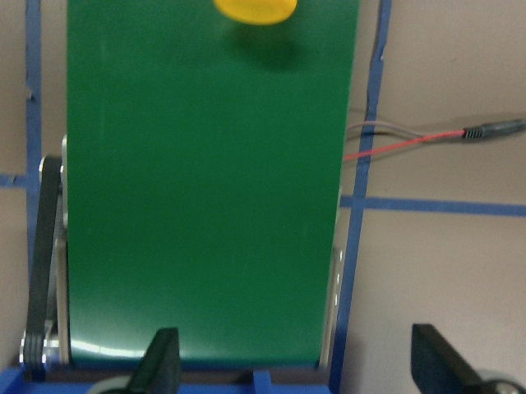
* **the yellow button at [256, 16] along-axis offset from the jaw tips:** 1.6 in
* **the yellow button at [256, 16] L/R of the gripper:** Left
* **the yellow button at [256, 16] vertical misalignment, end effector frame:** Up 5.6 in
